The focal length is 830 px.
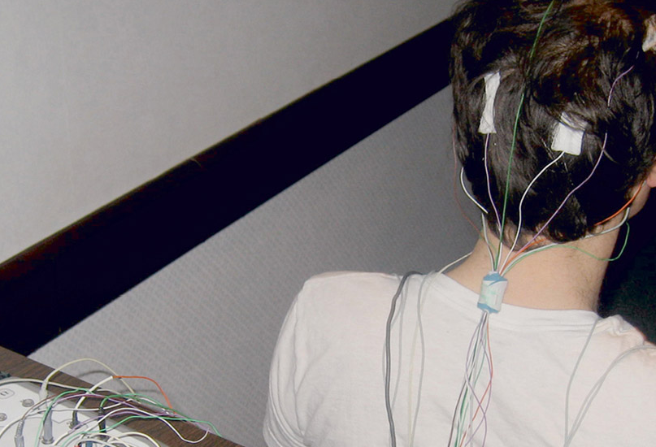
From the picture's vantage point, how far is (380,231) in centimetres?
202

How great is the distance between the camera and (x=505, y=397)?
78 centimetres

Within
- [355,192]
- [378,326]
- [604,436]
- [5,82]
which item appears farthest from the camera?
[355,192]

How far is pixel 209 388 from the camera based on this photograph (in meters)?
1.53

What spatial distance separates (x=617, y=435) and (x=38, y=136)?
82 cm

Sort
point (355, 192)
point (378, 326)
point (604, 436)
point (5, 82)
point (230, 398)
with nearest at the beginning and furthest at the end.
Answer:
point (604, 436), point (378, 326), point (5, 82), point (230, 398), point (355, 192)

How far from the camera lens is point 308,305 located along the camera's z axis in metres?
0.92

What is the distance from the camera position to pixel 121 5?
1224mm

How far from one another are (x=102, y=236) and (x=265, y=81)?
466 millimetres

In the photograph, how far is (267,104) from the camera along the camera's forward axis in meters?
1.56

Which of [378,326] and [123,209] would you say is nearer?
[378,326]

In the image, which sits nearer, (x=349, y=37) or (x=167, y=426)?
(x=167, y=426)

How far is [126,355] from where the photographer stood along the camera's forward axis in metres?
1.32

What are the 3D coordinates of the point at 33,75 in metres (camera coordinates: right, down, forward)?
(-0.38, -0.19, 1.12)

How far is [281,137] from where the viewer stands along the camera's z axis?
1563 mm

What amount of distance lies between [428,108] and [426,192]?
218 millimetres

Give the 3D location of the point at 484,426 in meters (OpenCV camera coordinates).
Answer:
(0.15, 0.20, 0.79)

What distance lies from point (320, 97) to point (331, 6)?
0.17 meters

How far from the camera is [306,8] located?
1.60m

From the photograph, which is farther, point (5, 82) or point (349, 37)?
point (349, 37)

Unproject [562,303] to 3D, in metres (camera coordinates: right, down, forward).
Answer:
(0.25, 0.08, 0.86)

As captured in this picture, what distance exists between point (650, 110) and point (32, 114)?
767 mm

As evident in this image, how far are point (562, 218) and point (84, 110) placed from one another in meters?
0.68
